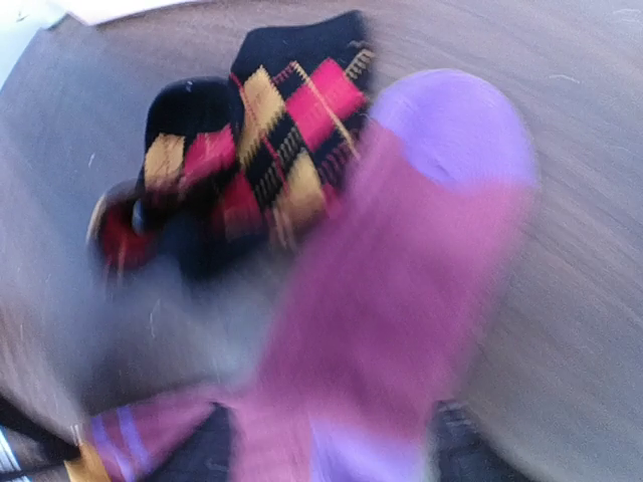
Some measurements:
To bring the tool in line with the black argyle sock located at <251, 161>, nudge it left.
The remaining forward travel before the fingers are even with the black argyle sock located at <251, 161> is 4.0 in.
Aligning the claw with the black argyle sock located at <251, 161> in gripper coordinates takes 1.5 in left and 2.2 in up.
